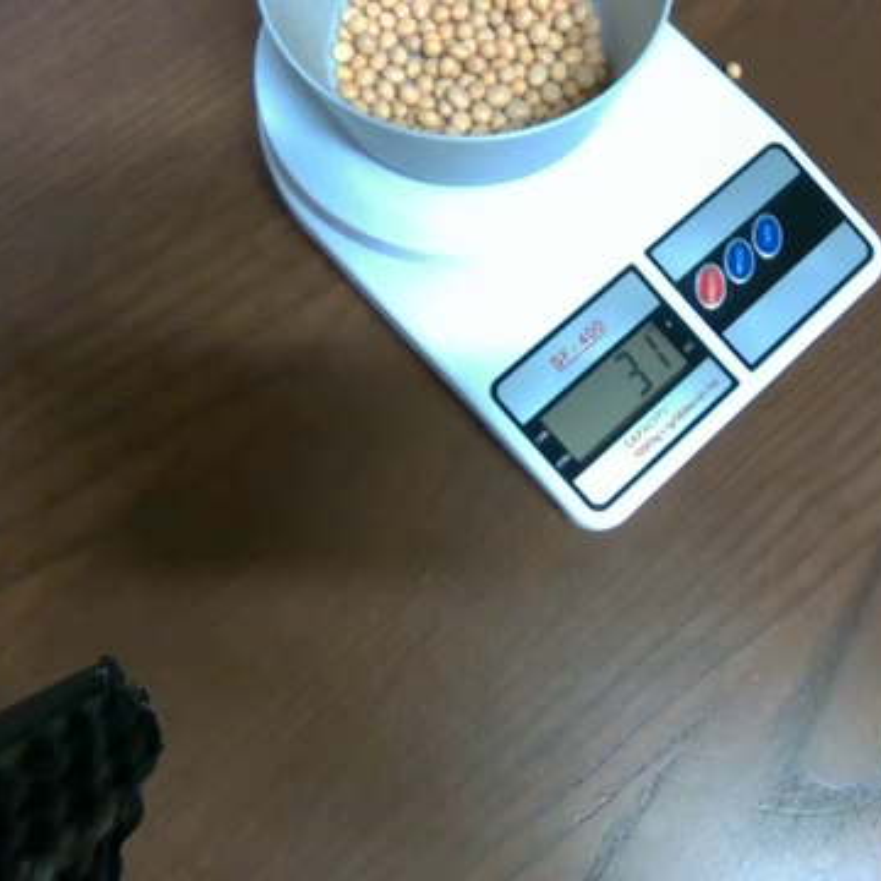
how much sideways and how much vertical for the gripper to target the bowl at x=461, y=160
1.9 cm to the left, then 4.4 cm up
What's the depth of the scale at x=608, y=289 in this frame?
approximately 27.1 cm
How much left-right adjustment before the fingers are lined up with the scale at x=608, y=289?
2.7 cm to the right
The display at x=647, y=363: nearer than 12 cm to the end effector's fingertips?
no
